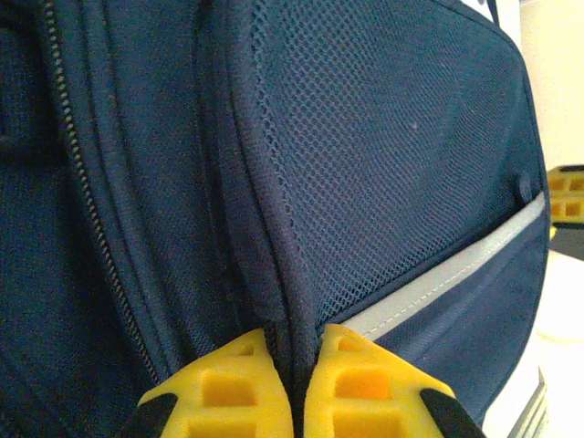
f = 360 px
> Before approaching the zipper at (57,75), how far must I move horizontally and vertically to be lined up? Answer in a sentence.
To point right at the zipper at (57,75), I need to shift 52 mm left and 67 mm up.
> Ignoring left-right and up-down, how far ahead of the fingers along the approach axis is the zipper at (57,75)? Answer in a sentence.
Moving straight along its axis, the tool tip reaches the level of the zipper at (57,75) after 12 mm.
